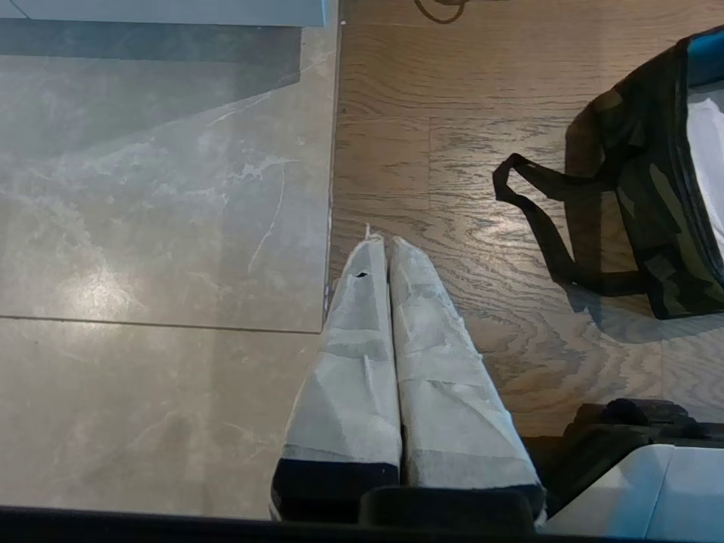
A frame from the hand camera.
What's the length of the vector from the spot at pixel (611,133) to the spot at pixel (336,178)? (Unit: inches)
Roughly 13.1 inches in a straight line.
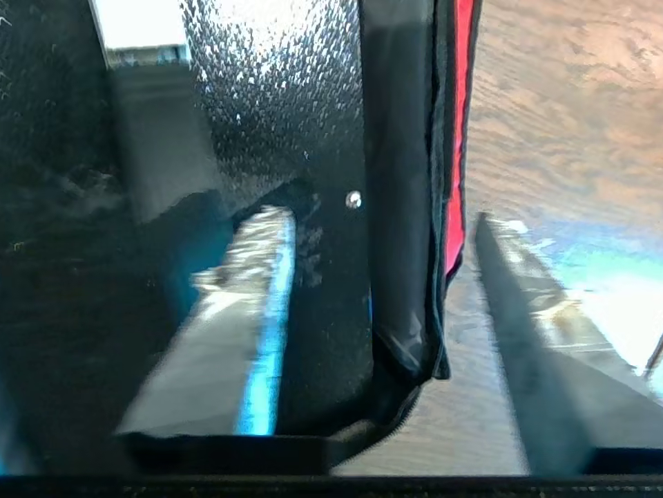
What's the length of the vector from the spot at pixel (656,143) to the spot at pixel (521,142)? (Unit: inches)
Roughly 7.5 inches in a straight line.
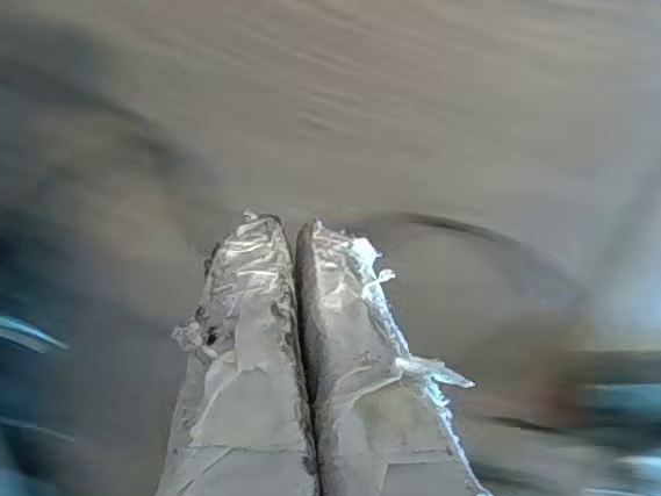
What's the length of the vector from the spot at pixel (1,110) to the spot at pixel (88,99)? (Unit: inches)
Roughly 2.5 inches in a straight line.
